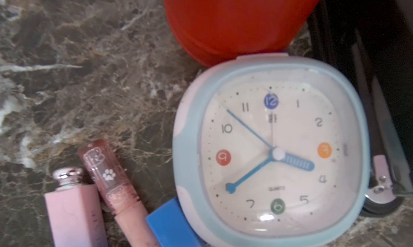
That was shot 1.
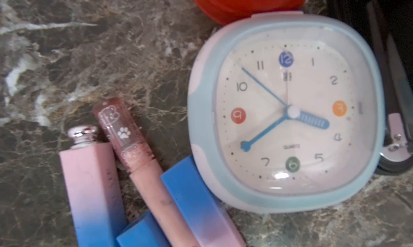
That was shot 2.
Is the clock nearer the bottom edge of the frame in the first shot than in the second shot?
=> yes
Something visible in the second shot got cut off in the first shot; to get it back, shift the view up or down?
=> down
